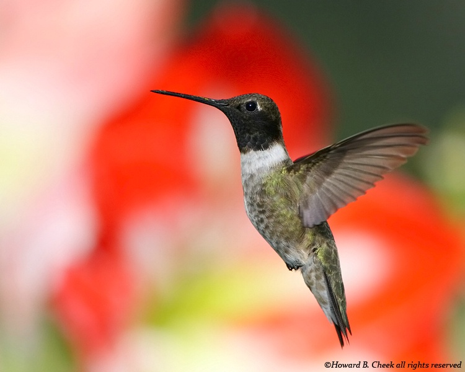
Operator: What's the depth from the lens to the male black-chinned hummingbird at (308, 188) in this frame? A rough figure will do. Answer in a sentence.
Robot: Along the camera's viewing axis, the male black-chinned hummingbird at (308, 188) is 0.22 meters out.
